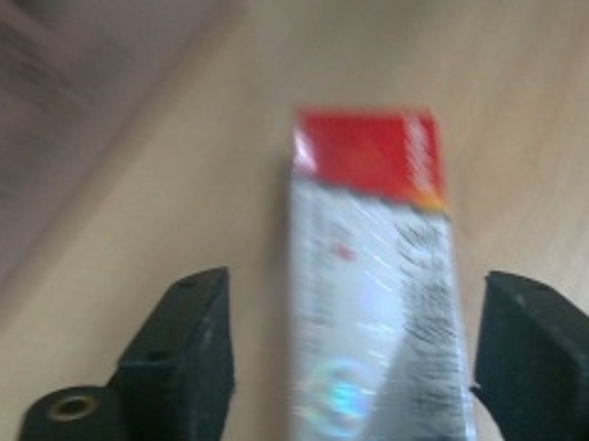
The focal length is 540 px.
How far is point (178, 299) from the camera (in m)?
0.091
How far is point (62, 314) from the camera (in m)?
0.149
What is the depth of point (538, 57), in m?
0.189
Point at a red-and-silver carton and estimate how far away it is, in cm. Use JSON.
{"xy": [385, 370], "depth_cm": 11.8}
